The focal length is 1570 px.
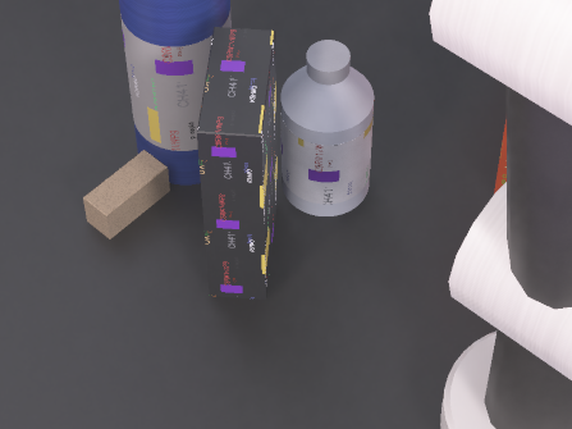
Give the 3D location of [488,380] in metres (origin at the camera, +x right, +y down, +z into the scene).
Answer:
(0.128, 0.106, 0.999)

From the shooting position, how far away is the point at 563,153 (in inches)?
28.44

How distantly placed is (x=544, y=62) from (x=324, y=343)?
46.7 cm

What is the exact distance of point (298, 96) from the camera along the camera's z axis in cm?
108.1

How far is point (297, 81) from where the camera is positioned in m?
1.086

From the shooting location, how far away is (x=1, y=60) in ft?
4.106

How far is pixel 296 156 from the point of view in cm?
111.3

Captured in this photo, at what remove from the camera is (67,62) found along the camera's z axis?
1.250m

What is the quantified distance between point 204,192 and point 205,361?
0.430 feet

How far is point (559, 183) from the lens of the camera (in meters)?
0.747

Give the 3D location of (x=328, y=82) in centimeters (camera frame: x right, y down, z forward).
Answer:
(2.9, -9.0, 106.5)

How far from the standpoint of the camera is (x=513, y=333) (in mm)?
897

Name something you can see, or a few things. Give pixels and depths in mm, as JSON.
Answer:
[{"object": "box", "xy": [127, 194], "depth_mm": 1131}, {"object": "bottle", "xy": [326, 132], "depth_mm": 1079}]

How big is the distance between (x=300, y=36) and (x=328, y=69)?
0.214 metres
